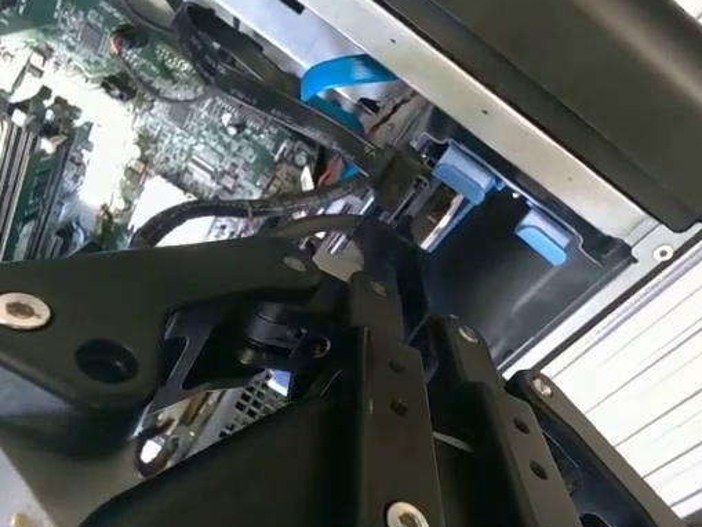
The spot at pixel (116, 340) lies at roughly 7 centimetres from the camera.
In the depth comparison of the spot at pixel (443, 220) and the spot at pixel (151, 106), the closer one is the spot at pixel (443, 220).
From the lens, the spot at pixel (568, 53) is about 12 centimetres away.
